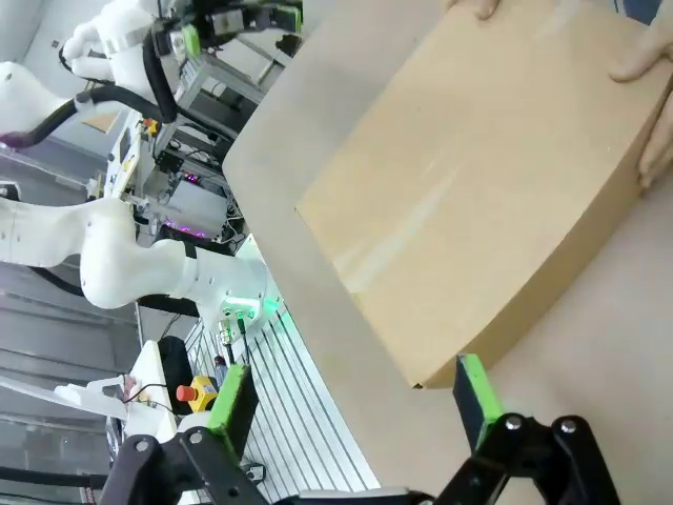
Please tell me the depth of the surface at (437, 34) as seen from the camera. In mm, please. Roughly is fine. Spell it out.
three hundred thirty-eight millimetres

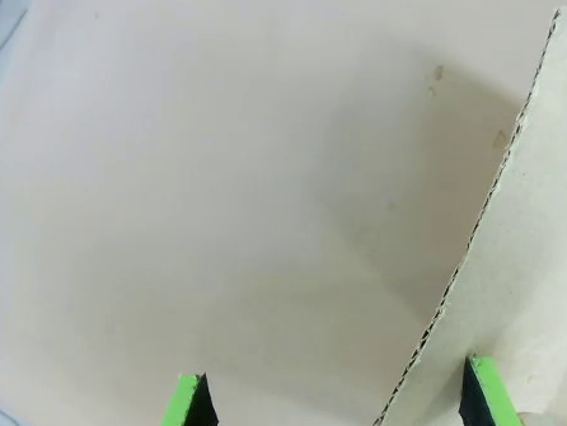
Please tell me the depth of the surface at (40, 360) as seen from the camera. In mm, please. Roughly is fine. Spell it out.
three hundred fifty-eight millimetres

